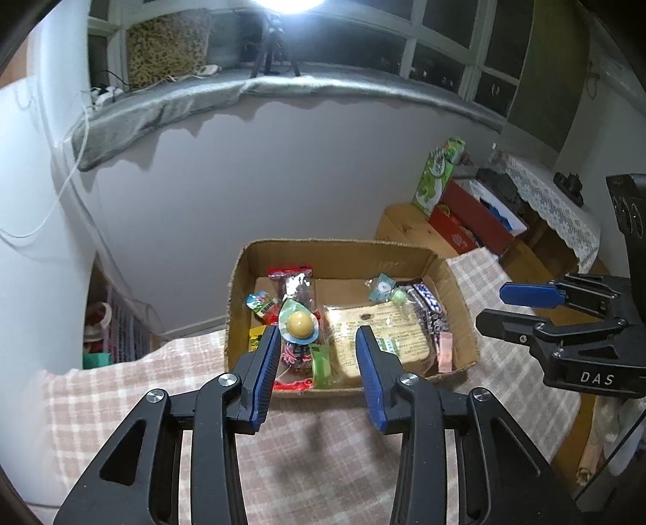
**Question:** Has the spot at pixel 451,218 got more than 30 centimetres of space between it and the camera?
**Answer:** yep

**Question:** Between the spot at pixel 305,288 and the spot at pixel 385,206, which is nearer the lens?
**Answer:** spot at pixel 305,288

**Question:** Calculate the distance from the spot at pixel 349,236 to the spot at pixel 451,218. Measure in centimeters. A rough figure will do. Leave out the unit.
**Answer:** 38

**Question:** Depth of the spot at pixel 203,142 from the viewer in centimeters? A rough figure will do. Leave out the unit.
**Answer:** 45

